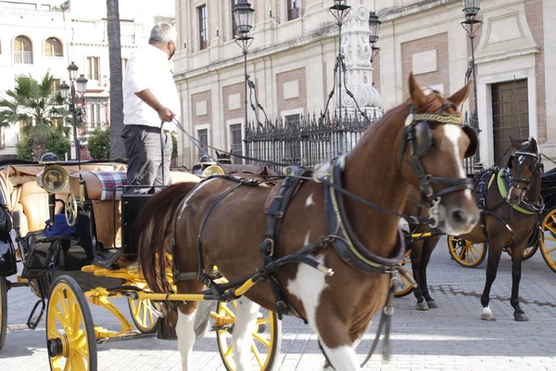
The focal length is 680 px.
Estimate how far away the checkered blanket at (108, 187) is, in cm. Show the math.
Opposite edges: (89, 171), (126, 171)
Actual size ≈ 28.1 cm
Size in the image = 126 - 89 = 37 px
Distance from the camera = focal length × actual size / size in the image = 680 × 28.1 / 37 = 516.4 cm
